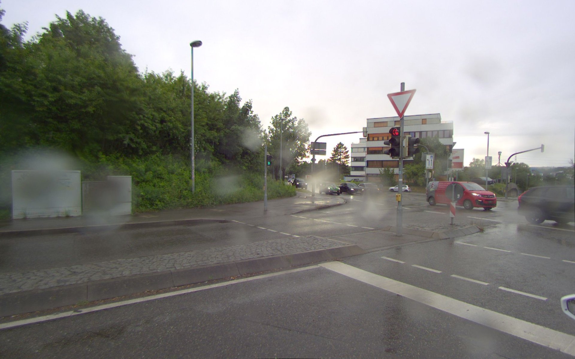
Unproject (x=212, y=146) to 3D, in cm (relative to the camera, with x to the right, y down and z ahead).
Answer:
(-581, -253, 2209)

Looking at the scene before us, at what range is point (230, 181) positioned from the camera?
19.8 metres

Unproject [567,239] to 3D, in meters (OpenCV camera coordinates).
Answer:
(7.91, 1.58, 8.39)

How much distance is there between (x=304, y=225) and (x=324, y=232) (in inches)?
69.1

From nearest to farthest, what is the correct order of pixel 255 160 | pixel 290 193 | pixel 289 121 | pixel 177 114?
pixel 177 114, pixel 290 193, pixel 255 160, pixel 289 121

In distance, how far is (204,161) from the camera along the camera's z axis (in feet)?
65.5

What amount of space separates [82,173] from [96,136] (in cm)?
205

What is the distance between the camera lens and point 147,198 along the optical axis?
1272 cm

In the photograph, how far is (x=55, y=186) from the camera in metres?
10.1

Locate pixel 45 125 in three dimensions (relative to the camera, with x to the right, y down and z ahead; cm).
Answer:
(-1032, -229, 1248)

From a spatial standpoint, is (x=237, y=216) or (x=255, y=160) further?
(x=255, y=160)

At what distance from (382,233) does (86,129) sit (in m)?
13.4

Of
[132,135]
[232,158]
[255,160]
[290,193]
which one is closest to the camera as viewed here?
[132,135]

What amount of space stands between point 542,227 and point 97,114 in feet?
61.5

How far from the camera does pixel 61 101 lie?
12.5 m

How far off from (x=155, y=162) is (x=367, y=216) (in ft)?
37.6

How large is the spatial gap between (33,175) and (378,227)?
37.9 feet

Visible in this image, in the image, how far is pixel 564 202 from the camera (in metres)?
11.6

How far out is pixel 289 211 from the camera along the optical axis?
14463mm

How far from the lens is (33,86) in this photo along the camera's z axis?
12160 millimetres

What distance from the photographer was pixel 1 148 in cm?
1187

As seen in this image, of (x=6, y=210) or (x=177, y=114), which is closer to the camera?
(x=6, y=210)

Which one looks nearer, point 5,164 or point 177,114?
point 5,164
